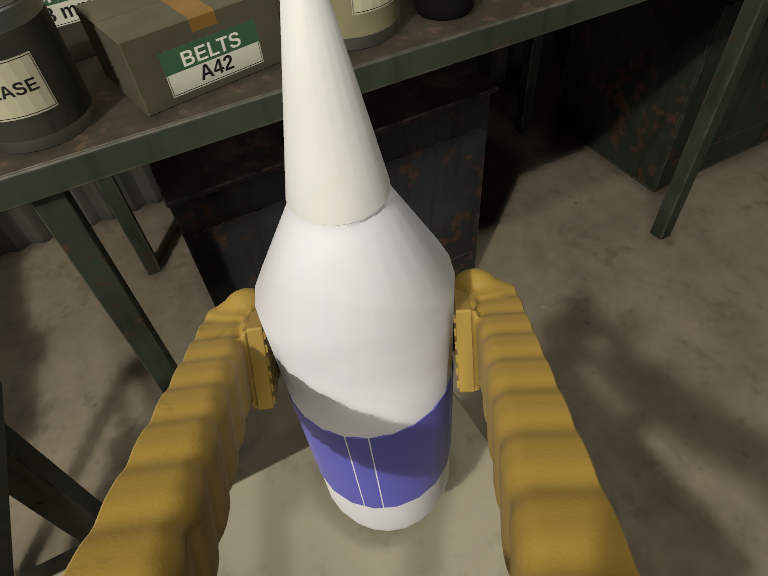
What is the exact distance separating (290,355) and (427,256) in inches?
2.19

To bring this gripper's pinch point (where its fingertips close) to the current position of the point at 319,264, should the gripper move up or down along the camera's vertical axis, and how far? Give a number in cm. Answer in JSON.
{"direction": "up", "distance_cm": 2.4}

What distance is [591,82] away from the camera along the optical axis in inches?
72.89

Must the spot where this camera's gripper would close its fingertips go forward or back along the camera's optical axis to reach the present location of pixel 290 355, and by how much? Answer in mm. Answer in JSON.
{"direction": "back", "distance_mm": 51}

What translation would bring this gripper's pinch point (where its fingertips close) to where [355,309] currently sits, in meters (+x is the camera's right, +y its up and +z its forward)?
(0.000, 0.010, -0.066)

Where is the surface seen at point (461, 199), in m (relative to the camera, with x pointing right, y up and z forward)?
(0.192, 0.219, 1.364)

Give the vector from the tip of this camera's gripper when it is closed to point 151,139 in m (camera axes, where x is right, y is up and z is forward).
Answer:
(-0.294, 0.210, 0.481)

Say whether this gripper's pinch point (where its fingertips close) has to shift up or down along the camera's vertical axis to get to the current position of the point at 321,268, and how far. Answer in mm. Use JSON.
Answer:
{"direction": "up", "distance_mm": 23}

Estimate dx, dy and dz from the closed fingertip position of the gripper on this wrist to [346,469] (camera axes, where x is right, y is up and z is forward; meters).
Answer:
(-0.008, -0.062, 0.007)

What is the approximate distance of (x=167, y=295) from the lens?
1.633m

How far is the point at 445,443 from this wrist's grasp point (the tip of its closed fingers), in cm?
7.3

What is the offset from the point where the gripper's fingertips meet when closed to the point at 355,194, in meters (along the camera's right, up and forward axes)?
(0.000, 0.043, -0.082)

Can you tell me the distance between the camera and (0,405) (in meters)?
0.578

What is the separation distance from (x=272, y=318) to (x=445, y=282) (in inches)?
2.32

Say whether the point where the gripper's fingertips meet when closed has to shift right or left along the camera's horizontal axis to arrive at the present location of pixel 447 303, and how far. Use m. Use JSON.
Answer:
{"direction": "right", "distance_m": 0.030}

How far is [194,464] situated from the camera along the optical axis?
0.120 m

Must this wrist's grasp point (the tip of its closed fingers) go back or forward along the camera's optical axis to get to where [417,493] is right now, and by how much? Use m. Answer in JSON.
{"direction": "forward", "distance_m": 0.034}

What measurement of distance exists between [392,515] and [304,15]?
0.238 m

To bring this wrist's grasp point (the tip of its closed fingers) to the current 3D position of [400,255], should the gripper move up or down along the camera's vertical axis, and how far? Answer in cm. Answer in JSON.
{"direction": "up", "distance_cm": 2.7}

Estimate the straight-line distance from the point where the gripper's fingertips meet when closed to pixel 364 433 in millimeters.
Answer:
45
